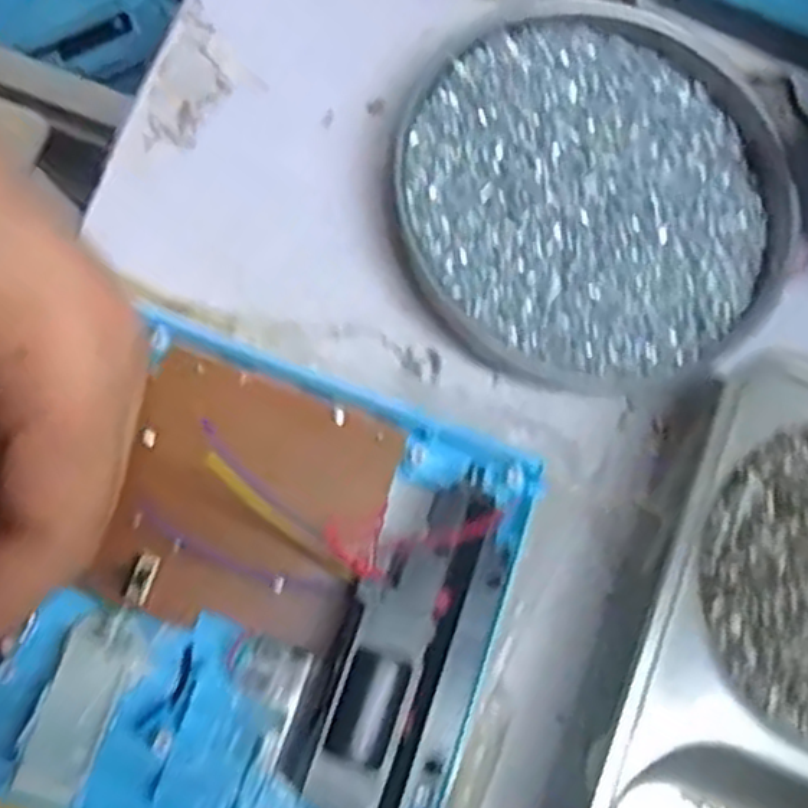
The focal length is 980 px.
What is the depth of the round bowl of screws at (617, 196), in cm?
33.9
